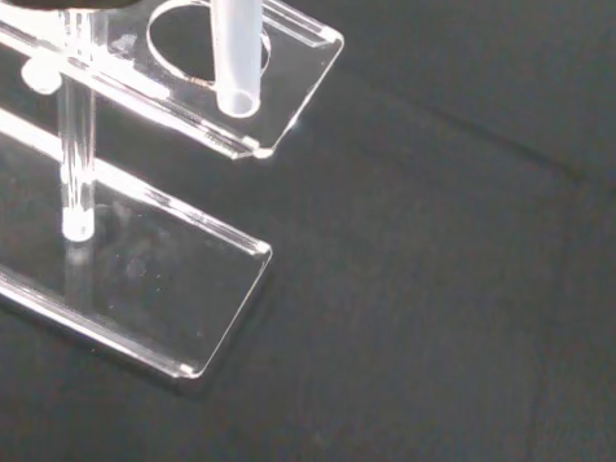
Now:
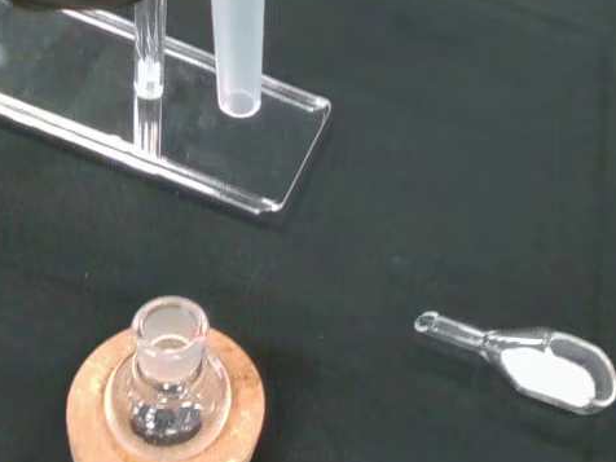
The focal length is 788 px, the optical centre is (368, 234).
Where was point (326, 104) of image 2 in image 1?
[268, 249]
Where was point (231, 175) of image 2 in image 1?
[153, 331]
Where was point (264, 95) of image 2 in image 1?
[206, 233]
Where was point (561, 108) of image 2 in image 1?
[514, 256]
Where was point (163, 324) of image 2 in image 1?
out of view
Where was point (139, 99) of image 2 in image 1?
[65, 240]
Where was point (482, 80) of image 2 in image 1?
[436, 221]
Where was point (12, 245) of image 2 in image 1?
out of view
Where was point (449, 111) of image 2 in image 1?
[397, 258]
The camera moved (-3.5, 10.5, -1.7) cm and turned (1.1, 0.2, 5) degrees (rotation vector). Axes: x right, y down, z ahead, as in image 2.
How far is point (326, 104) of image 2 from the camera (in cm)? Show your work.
In image 1: (268, 249)
Lens distortion: small
With the camera's turn undone = (268, 249) rotated by (-1.1, -0.2, -5) degrees = (267, 273)
Parallax in y = 273 - 104 = 169 px
Pixels from centre = 273 - 234 = 39 px
Depth = (focal length · move down - pixels from centre · move ahead) / parallax = (788 · 10.5 - 39 · (-1.7)) / 169 = (8274 - (-66.3)) / 169 = 8340.3 / 169 = 49.4 cm
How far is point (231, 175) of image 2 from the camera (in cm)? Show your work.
In image 1: (153, 331)
Lens distortion: small
With the camera's turn undone = (153, 331) rotated by (-1.1, -0.2, -5) degrees = (159, 365)
Parallax in y = 365 - 175 = 190 px
Pixels from centre = 365 - 234 = 131 px
Depth = (focal length · move down - pixels from centre · move ahead) / parallax = (788 · 10.5 - 131 · (-1.7)) / 190 = (8274 - (-222.7)) / 190 = 8496.7 / 190 = 44.7 cm
